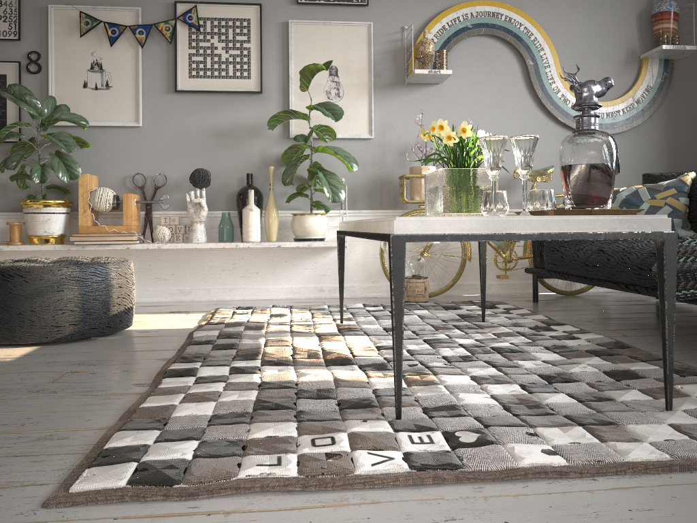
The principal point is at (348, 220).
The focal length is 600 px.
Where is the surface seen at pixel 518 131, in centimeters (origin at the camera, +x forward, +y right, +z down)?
(430, 121, -63)

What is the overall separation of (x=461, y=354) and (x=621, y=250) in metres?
1.10

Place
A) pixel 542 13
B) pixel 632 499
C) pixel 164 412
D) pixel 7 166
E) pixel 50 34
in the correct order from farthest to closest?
1. pixel 542 13
2. pixel 50 34
3. pixel 7 166
4. pixel 164 412
5. pixel 632 499

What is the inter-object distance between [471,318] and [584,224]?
5.24 ft

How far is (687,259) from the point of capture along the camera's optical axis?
7.36 feet

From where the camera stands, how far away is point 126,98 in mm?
3985

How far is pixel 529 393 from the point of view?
1695mm

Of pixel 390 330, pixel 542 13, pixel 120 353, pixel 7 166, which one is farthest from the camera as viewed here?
pixel 542 13

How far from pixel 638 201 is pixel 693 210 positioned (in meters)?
0.25

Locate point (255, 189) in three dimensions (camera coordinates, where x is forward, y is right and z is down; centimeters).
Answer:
(393, -61, -20)

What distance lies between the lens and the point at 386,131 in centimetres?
419

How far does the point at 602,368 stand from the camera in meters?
1.95

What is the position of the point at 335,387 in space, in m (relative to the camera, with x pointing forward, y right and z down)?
(1.74, -0.04, 0.48)

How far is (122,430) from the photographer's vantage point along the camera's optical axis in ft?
4.55

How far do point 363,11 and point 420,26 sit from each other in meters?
0.41

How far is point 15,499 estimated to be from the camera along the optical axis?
1085 millimetres

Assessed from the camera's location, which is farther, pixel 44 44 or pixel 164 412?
pixel 44 44

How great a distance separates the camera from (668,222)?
4.99ft

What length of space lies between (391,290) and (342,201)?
2.72 metres

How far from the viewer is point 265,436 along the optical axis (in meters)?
1.33

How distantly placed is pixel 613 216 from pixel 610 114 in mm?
3163

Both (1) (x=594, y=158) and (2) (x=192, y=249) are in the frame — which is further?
(2) (x=192, y=249)
